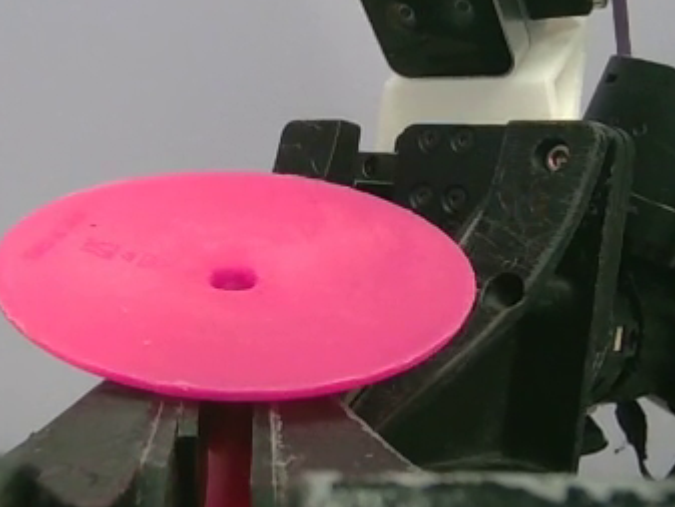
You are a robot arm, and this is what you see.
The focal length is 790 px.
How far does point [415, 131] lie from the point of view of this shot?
21.0 cm.

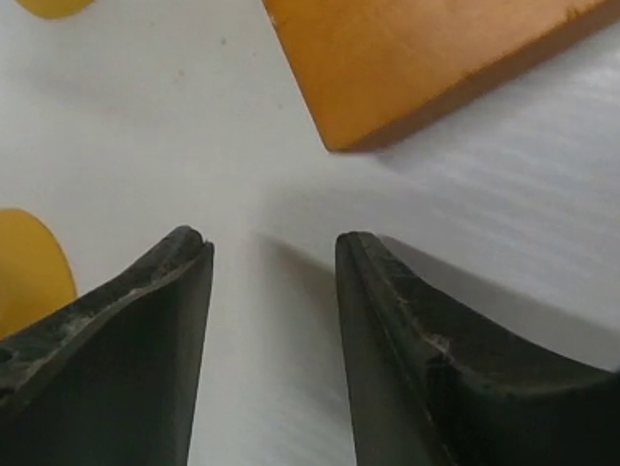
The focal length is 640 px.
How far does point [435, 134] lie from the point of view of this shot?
14.4 cm.

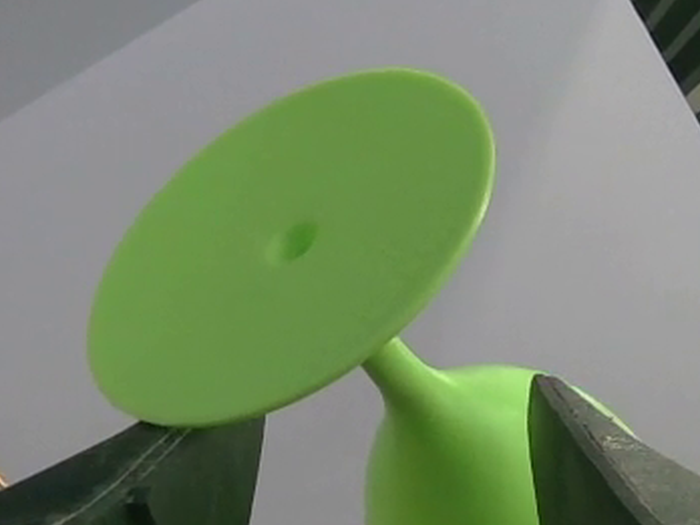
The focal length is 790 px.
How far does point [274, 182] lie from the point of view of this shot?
13.9 cm.

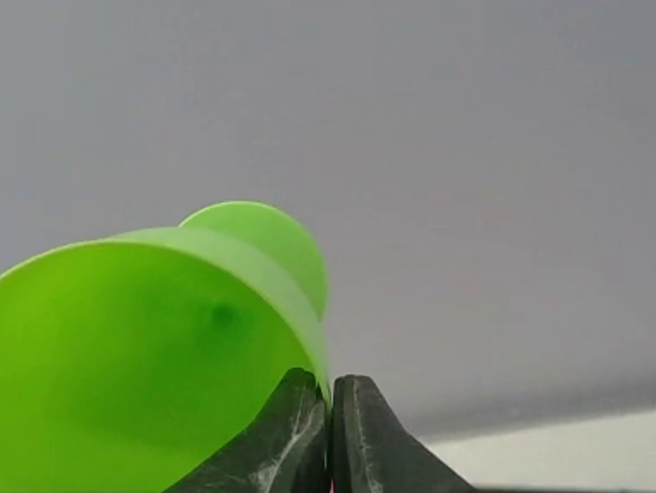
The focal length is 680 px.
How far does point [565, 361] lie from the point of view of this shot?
74.2 cm.

